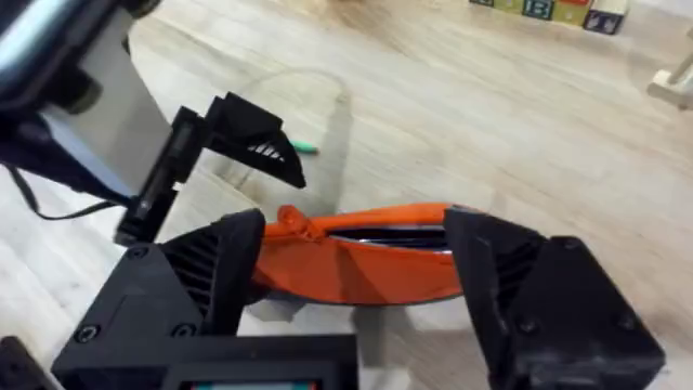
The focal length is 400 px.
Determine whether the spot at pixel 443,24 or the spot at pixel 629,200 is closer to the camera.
the spot at pixel 629,200
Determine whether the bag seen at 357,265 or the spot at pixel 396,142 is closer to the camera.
the bag seen at 357,265
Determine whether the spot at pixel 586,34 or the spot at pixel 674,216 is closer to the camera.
the spot at pixel 674,216
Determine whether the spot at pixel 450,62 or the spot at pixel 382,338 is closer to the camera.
the spot at pixel 382,338
